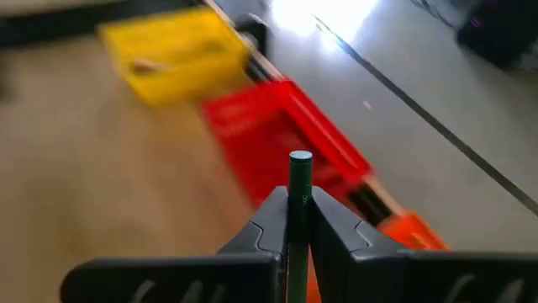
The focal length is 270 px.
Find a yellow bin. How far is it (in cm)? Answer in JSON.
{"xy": [180, 53], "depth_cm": 40.6}
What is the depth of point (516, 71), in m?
2.047
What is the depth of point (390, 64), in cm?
193.4
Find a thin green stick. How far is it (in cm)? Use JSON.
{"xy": [299, 196], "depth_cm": 9.4}
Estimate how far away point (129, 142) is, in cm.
31.5
